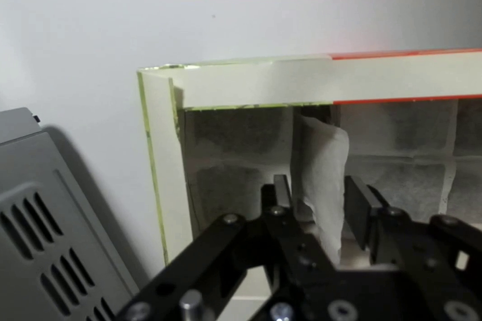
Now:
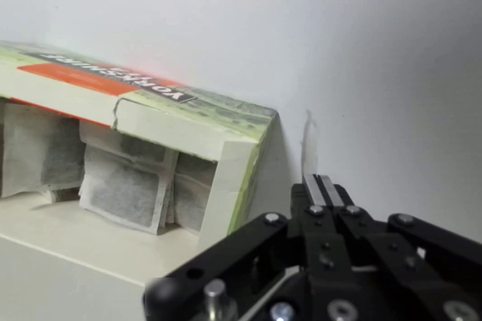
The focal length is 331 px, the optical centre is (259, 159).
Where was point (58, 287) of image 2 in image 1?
out of view
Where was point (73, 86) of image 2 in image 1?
[430, 56]
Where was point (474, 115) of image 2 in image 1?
out of view
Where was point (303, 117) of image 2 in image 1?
out of view
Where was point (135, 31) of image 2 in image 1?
[326, 11]
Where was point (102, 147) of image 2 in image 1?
[365, 152]
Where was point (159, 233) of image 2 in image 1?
hidden
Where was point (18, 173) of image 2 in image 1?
hidden
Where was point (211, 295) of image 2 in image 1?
on the gripper
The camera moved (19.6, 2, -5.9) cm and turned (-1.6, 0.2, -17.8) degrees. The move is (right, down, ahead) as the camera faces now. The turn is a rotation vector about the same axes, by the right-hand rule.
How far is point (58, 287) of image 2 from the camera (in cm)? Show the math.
In image 1: out of view, so can't triangulate
Depth ≈ 26.2 cm
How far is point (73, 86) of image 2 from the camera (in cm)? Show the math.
In image 1: (430, 56)
Lens distortion: small
Corrected for the turn = (430, 56) rotated by (1.6, -0.2, 17.8) degrees = (455, 104)
Disparity in x = 455 − 73 = 382 px
Pixels from centre = 455 − 259 = 196 px
Depth = (focal length × move right − pixels from centre × move ahead) ÷ disparity = (331 × 19.6 − 196 × (-5.9)) ÷ 382 = (6487.6 − (-1156.4)) ÷ 382 = 7644 ÷ 382 = 20.0 cm
